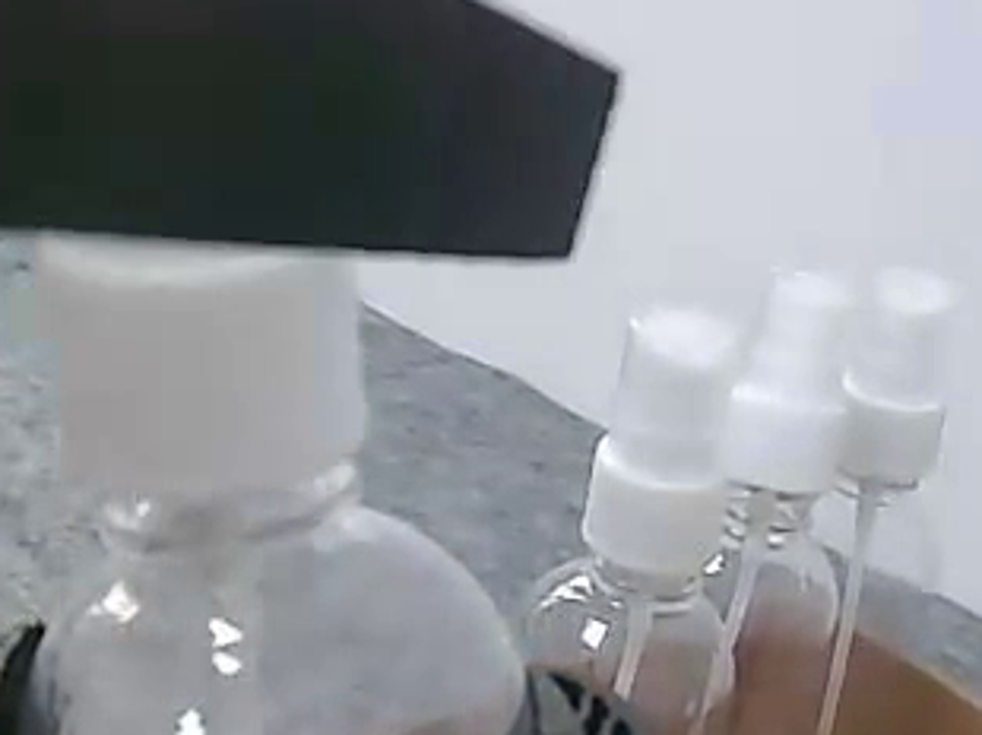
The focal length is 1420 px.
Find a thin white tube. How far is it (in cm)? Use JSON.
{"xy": [866, 492], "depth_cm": 31.6}
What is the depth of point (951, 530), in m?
0.474
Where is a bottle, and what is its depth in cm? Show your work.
Pixel: (274, 704)
Edge pixels: (30, 695), (524, 695)
Size in the image = 524 - 30 = 494 px
Actual size ≈ 3.9 cm
Depth = focal length × actual size / size in the image = 1420 × 3.9 / 494 = 11.2 cm
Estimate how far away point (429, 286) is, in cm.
59.4
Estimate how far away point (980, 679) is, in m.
0.449
